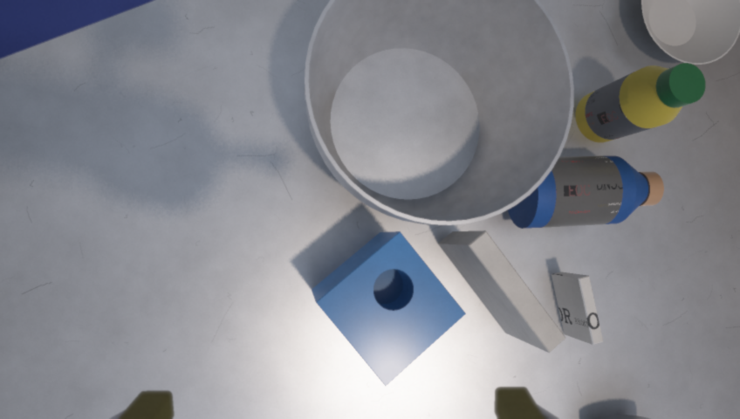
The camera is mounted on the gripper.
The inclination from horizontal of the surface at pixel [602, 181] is 11 degrees.
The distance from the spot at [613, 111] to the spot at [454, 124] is 130mm.
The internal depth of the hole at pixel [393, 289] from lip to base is 33mm.
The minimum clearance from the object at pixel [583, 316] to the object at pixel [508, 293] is 39mm.
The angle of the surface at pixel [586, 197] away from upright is 75 degrees.
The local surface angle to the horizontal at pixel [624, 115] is 90 degrees.
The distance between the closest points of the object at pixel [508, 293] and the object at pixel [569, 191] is 42mm.
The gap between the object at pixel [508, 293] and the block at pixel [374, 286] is 32mm.
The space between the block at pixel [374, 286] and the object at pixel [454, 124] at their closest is 8mm.
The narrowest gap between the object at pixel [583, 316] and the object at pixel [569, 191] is 41mm.
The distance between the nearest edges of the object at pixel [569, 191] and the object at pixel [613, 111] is 19mm.
